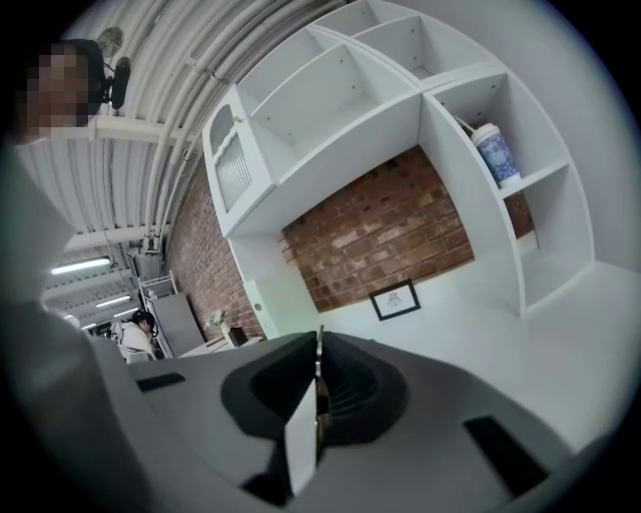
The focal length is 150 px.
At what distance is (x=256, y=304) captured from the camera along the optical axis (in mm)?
449

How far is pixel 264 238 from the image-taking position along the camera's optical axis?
2.131 ft

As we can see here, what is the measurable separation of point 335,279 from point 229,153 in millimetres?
668

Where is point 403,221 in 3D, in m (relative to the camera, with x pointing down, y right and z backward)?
(-0.131, 0.299, -0.520)

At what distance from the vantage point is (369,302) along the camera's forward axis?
0.545 m

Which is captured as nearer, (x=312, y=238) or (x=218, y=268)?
(x=312, y=238)

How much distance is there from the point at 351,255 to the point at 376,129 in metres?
0.458

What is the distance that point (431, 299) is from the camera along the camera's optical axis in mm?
442

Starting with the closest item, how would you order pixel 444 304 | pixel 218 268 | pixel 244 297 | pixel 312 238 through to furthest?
pixel 444 304 < pixel 312 238 < pixel 244 297 < pixel 218 268

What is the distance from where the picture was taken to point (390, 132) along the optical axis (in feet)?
1.000

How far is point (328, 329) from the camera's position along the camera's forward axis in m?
0.642

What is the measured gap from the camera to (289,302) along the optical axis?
536 millimetres

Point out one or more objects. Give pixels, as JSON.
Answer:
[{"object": "clip", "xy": [319, 334]}]

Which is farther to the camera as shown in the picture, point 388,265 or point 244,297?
point 244,297

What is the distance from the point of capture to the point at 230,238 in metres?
0.501

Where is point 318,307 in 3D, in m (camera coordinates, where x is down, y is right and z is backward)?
(0.257, -0.023, -0.748)

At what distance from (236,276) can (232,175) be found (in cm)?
81.2

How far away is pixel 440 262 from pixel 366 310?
0.336 m
